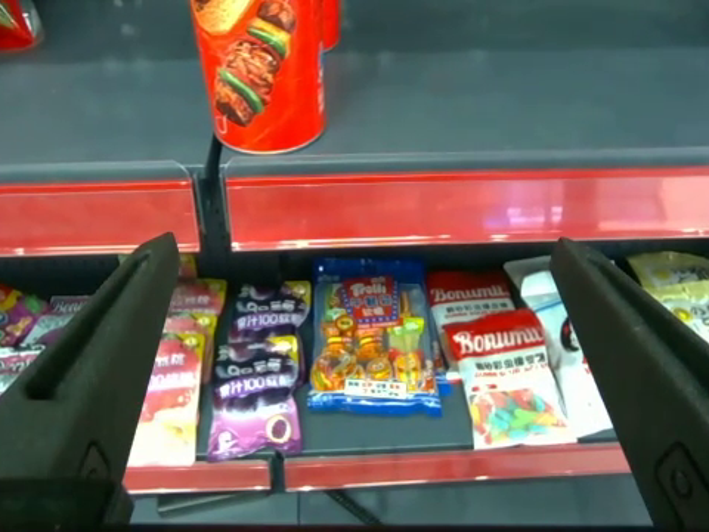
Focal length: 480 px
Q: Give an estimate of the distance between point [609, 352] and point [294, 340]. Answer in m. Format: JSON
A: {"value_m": 0.535}
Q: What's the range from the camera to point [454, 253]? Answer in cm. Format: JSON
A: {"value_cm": 74.2}
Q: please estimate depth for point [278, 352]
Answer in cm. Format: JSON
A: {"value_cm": 61.1}
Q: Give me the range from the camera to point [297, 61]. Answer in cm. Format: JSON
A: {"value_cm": 22.6}
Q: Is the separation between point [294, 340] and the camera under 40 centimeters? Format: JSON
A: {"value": false}
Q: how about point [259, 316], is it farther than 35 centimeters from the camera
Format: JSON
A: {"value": true}
